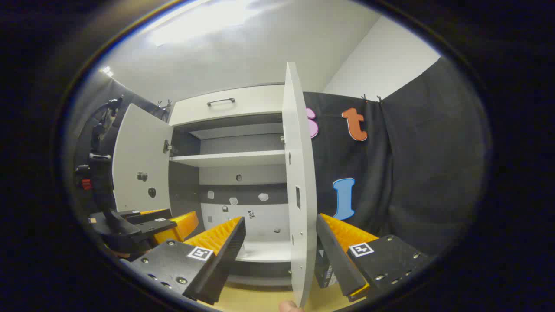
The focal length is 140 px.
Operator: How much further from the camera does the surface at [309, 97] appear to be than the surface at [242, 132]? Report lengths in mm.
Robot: 212 mm
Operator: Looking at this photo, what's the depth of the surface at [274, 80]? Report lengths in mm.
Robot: 1597 mm
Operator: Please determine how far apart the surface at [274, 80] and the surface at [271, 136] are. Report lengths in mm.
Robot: 1402 mm
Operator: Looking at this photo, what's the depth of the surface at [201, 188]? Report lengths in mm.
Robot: 678 mm
